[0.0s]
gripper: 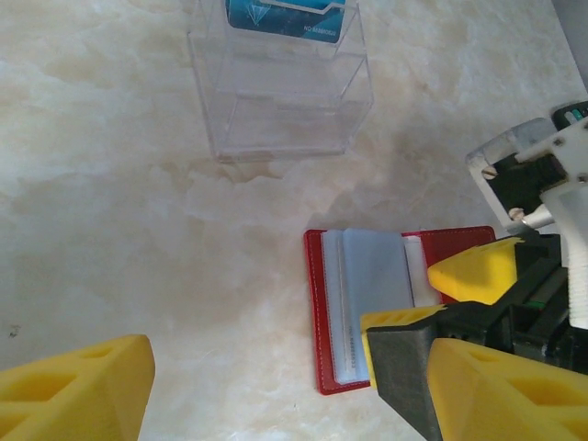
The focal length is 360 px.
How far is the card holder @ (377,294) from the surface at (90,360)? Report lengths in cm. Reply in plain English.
Roughly 20 cm in a straight line.

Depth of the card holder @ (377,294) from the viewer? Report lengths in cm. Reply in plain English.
The card holder @ (377,294) sits about 24 cm away.

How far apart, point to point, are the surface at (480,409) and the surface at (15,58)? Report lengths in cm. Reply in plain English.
The distance is about 25 cm.

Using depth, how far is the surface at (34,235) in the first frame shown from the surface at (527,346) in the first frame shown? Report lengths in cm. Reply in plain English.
~22 cm

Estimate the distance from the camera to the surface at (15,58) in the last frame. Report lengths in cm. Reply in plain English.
About 19 cm from the camera.

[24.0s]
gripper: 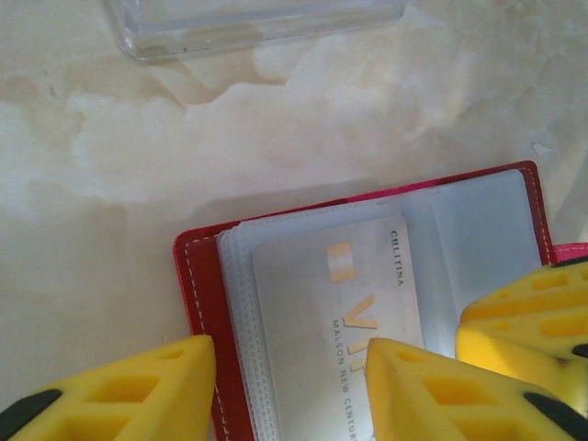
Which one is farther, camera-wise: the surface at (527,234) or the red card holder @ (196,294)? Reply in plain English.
The surface at (527,234) is further.

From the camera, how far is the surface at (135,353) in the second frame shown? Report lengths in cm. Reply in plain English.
10 cm from the camera.

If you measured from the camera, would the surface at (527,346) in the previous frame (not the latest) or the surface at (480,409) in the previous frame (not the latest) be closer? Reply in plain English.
The surface at (480,409) in the previous frame (not the latest) is nearer the lens.

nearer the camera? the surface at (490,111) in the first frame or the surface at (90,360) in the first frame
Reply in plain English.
The surface at (90,360) in the first frame, by the look of it.

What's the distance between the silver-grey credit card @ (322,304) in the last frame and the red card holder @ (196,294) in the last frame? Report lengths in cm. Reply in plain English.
It's about 4 cm.

